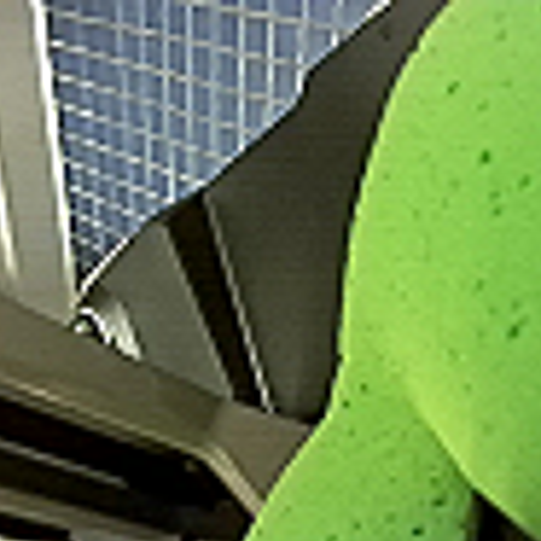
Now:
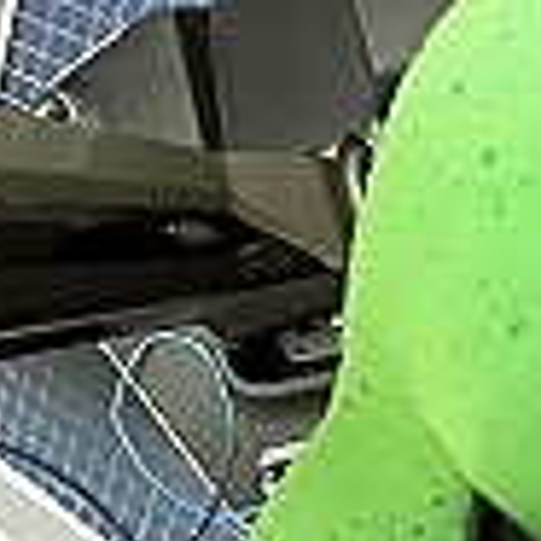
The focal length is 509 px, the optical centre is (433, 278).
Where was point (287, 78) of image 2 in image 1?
[296, 289]
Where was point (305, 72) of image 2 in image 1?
[312, 285]
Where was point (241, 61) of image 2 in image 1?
[246, 261]
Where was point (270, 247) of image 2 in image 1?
out of view
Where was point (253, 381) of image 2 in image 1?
out of view
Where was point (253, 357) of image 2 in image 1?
out of view
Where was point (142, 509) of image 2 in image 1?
out of view
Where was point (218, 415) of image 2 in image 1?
out of view
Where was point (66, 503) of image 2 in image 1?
out of view
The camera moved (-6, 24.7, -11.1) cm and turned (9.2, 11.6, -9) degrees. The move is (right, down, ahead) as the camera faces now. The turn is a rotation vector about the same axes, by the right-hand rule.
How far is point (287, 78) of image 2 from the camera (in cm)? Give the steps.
Same point in image 1: (296, 289)
Lens distortion: small
Without the rotation = (296, 289) rotated by (-9.2, -11.6, 9) degrees = (168, 343)
Shift in y = 343 - 78 = 265 px
Pixels from centre = 343 - 278 = 65 px
Depth = (focal length * move down - pixels from centre * move ahead) / shift = (509 * 24.7 - 65 * (-11.1)) / 265 = (12572.3 - (-721.5)) / 265 = 13293.8 / 265 = 50.2 cm
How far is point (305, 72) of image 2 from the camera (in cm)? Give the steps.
Same point in image 1: (312, 285)
Lens distortion: small
Without the rotation = (312, 285) rotated by (-9.2, -11.6, 9) degrees = (187, 342)
Shift in y = 342 - 72 = 270 px
Pixels from centre = 342 - 278 = 64 px
Depth = (focal length * move down - pixels from centre * move ahead) / shift = (509 * 24.7 - 64 * (-11.1)) / 270 = (12572.3 - (-710.4)) / 270 = 13282.7 / 270 = 49.2 cm
